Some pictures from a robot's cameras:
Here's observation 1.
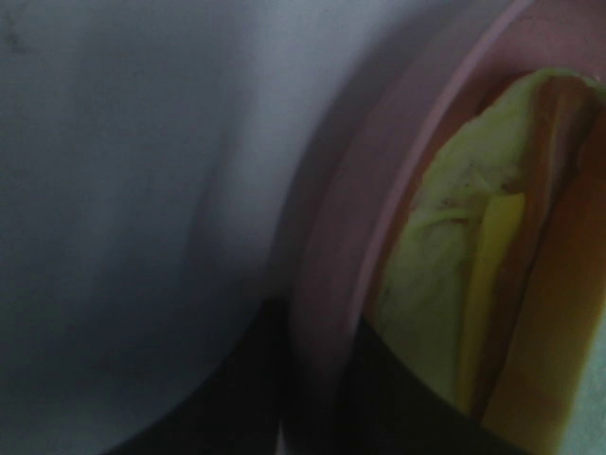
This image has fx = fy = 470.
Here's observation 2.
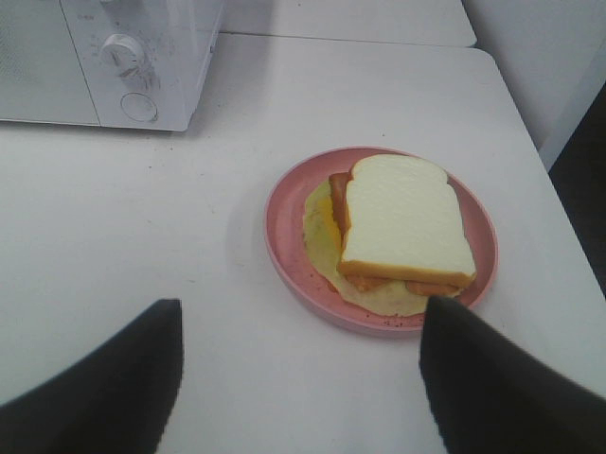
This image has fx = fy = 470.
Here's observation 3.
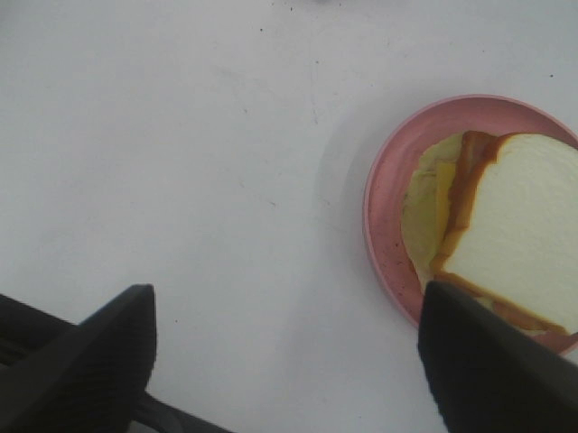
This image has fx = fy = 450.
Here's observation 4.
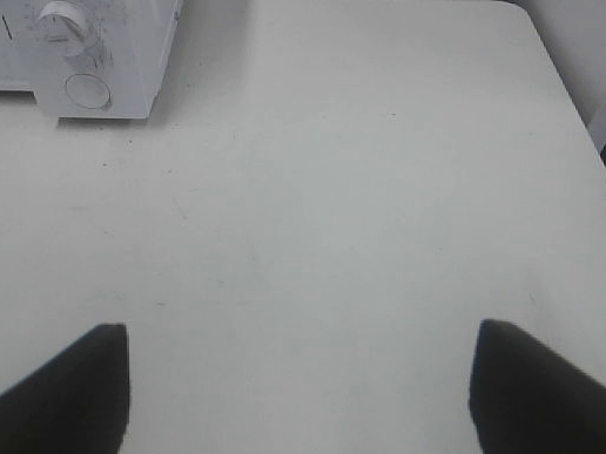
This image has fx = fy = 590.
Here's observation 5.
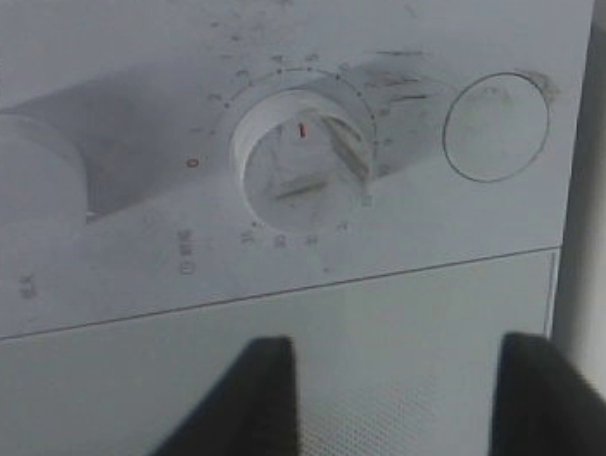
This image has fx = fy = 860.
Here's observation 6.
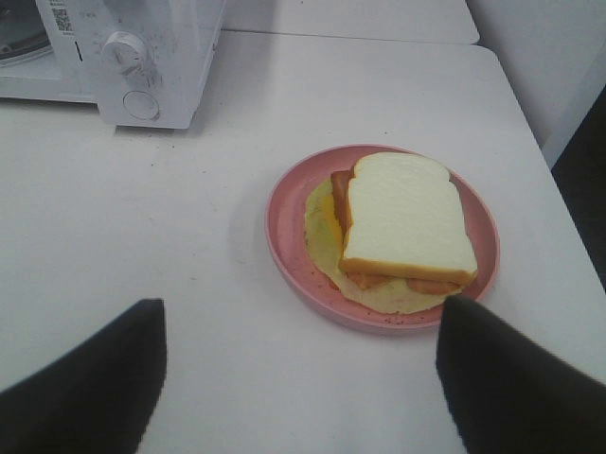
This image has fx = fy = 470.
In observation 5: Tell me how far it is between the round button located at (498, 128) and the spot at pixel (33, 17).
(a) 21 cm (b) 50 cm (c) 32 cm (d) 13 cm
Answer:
d
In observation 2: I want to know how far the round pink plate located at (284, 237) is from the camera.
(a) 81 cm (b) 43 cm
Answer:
b
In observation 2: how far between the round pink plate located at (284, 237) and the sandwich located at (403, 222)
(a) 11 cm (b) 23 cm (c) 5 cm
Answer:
a
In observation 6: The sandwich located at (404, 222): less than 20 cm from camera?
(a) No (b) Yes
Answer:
a
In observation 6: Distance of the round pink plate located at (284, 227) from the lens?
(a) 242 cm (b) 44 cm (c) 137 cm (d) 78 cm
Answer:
b
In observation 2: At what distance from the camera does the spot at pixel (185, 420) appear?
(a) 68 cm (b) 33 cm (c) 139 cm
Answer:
b
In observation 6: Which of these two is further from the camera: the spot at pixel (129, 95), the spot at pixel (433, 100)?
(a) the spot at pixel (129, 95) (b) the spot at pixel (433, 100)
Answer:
b
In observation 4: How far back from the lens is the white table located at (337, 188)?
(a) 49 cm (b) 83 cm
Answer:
a
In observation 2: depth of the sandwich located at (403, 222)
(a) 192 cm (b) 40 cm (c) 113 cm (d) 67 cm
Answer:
b
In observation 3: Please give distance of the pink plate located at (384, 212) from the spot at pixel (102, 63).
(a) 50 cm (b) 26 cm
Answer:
b
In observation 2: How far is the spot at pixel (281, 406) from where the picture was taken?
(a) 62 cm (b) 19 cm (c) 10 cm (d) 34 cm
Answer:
d
